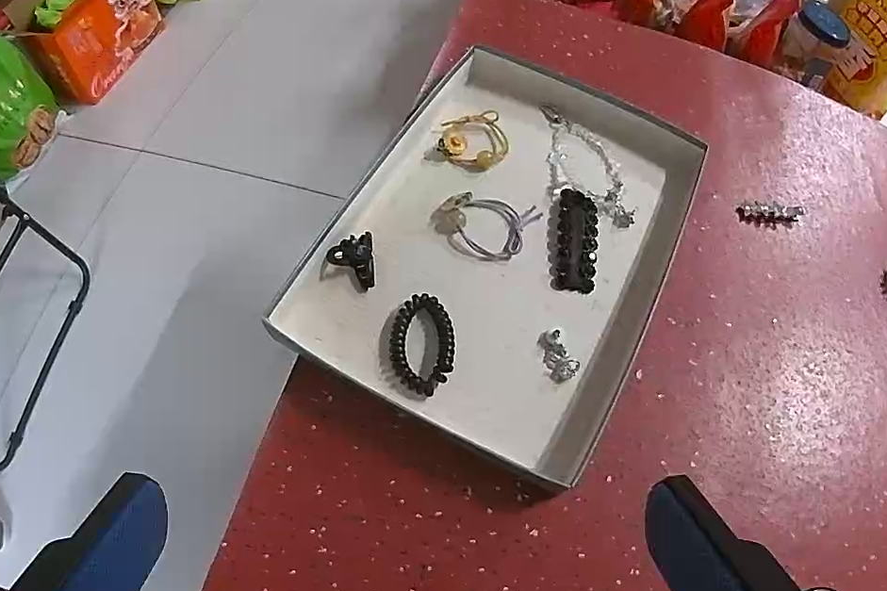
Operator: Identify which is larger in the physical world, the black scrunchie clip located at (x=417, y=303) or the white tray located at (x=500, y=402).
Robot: white tray
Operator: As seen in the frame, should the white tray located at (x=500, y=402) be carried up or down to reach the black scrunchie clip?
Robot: up
